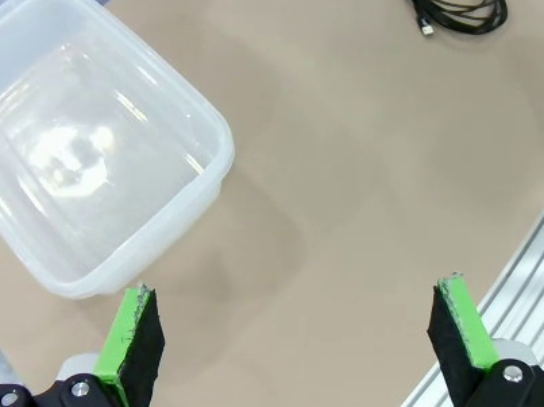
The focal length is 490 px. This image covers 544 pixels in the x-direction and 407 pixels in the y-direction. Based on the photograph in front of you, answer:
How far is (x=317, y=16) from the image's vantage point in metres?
0.599

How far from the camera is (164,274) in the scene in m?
0.482

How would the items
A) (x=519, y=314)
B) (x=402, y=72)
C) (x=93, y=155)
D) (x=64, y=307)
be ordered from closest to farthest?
(x=64, y=307), (x=93, y=155), (x=402, y=72), (x=519, y=314)

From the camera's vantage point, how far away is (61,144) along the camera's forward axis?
51.7 cm

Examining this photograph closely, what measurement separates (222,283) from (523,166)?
0.373 meters

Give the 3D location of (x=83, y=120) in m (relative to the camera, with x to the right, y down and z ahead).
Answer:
(-0.218, -0.093, 0.528)

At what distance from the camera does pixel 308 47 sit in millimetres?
581

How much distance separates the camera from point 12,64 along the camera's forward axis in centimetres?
52.0

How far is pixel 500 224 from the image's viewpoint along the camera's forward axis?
19.87 inches

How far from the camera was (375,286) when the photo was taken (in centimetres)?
48.1

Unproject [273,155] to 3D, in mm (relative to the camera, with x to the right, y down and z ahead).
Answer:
(1, -52, 529)

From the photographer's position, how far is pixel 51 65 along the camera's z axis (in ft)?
1.809

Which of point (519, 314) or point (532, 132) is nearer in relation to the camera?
point (532, 132)

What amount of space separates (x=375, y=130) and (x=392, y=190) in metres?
0.075

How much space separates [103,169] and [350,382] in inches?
13.23

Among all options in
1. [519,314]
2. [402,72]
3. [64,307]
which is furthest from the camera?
[519,314]

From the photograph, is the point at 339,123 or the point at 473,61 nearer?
the point at 339,123

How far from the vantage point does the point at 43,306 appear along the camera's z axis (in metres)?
0.466

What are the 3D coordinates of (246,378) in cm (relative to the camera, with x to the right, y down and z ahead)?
(-2.6, 16.7, 44.8)

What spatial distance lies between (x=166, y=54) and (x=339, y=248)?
0.315 metres

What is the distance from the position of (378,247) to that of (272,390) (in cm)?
18.0

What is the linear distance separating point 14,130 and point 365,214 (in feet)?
1.364
